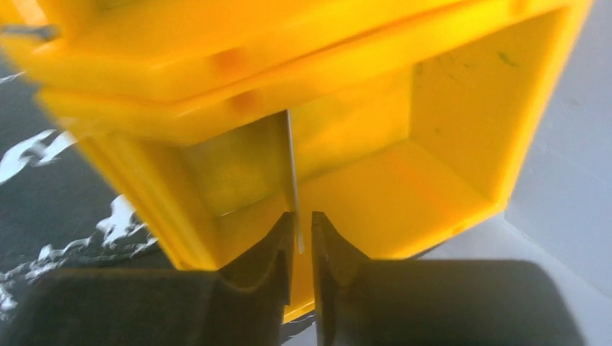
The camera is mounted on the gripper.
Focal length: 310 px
So how far is the spot at <265, 172> from the spot at <241, 243>? Use millimetres. A rough figure will do. Just the number.
44
What is the distance between the camera and the spot at <463, 113>? Use millimetres. A rough figure will do. Just the number.
166
What depth would a depth sensor at the camera report for the spot at <422, 223>? Use millimetres. A rough figure will do. Just the number.
168
